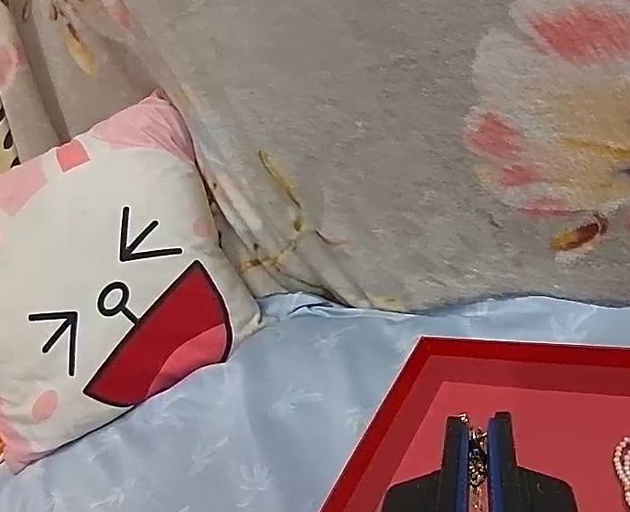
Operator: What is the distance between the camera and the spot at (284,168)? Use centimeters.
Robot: 54.2 cm
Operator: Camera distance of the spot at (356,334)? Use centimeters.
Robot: 55.5 cm
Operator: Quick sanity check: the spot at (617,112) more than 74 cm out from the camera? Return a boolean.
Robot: False
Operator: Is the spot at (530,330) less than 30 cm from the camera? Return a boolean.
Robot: False
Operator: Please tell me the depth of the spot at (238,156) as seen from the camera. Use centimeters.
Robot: 58.7 cm
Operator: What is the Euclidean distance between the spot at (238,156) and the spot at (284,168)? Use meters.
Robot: 0.072 m
